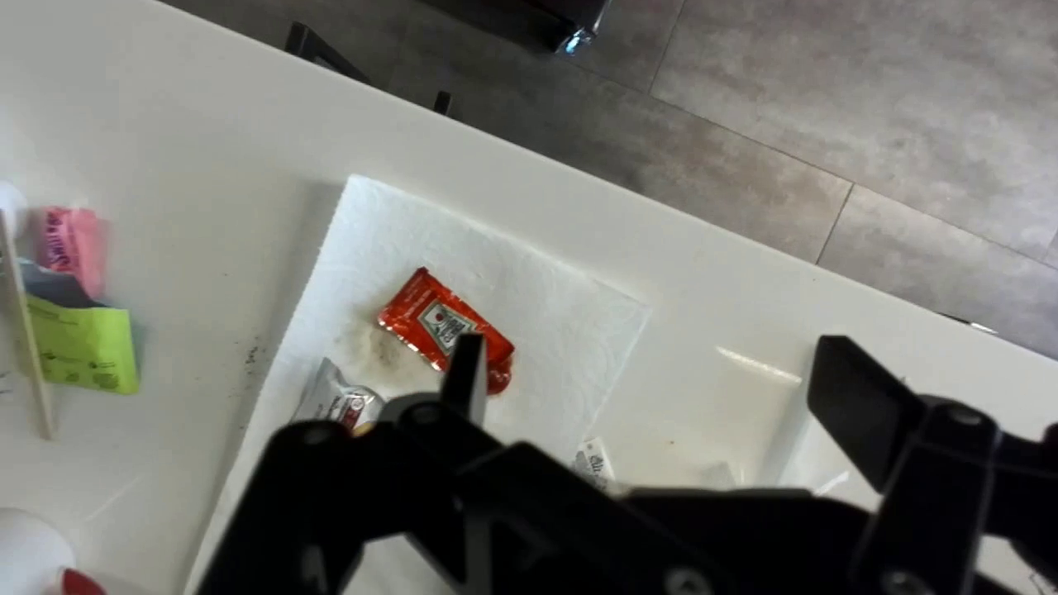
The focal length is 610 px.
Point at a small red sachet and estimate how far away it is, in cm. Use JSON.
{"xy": [427, 316], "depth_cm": 33.3}
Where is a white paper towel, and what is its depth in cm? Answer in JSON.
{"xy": [571, 323], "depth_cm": 34.2}
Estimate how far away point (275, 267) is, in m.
0.328
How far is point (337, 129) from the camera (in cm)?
31.5
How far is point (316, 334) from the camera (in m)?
0.332
